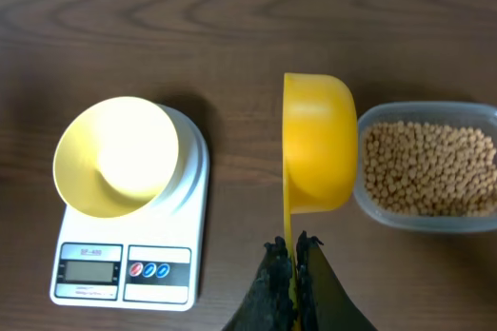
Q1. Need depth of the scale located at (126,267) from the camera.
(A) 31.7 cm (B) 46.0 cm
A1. A

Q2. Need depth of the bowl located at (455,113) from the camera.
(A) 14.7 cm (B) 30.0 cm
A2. B

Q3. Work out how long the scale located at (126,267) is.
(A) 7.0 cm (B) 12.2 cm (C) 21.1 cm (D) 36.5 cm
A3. C

